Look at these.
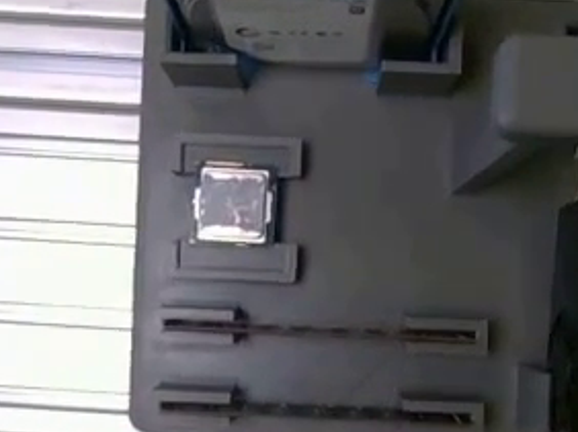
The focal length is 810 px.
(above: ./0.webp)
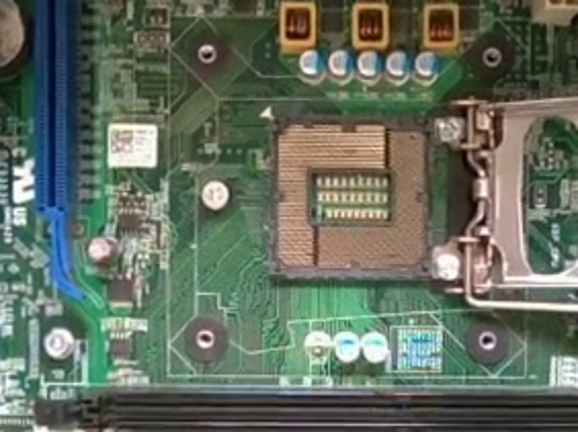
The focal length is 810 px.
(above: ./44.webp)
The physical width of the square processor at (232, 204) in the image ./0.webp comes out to 36 mm.
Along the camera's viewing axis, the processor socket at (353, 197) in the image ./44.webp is 214 mm out.
